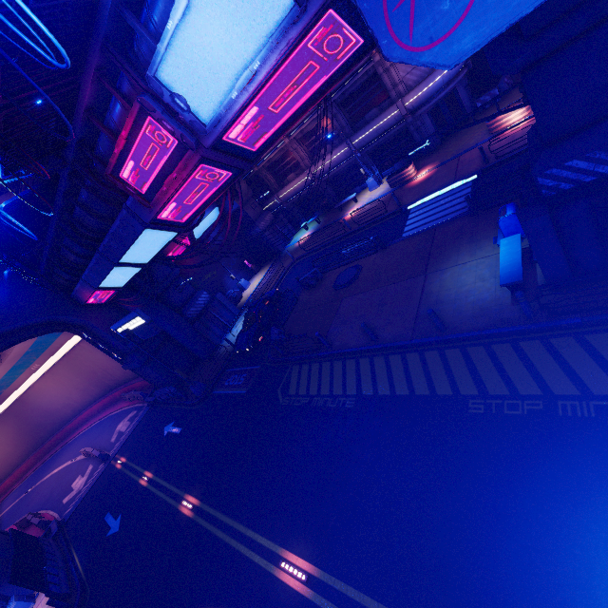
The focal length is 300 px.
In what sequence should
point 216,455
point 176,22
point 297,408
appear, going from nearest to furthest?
1. point 176,22
2. point 297,408
3. point 216,455

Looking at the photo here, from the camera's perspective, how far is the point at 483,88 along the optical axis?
2692cm

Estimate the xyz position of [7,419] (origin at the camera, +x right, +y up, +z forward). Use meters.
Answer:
(-37.75, -14.68, 38.66)

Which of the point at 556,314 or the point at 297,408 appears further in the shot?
the point at 297,408

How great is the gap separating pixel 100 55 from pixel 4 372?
3927 centimetres

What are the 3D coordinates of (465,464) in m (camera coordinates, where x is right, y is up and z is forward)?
(4.15, -4.12, 7.83)

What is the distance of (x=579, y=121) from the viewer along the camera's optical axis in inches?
276

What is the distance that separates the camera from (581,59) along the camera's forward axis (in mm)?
6320

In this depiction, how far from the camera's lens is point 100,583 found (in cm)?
1431

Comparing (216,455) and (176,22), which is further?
(216,455)

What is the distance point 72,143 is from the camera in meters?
9.62

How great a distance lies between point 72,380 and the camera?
35375 millimetres

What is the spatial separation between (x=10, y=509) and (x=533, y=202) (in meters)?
53.7

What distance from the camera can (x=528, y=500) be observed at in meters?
6.56

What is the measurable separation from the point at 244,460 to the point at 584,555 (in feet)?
37.7

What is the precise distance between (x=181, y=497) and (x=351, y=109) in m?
29.2

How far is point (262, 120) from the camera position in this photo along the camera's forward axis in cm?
747

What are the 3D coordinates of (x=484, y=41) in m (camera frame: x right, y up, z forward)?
(2.64, 3.83, 4.44)

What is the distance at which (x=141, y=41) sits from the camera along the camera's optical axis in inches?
270

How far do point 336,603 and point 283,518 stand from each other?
10.1 feet

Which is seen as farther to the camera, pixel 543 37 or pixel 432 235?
pixel 432 235

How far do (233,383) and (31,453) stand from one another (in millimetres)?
41766

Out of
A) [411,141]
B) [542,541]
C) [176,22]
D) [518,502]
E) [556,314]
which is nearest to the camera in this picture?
[176,22]
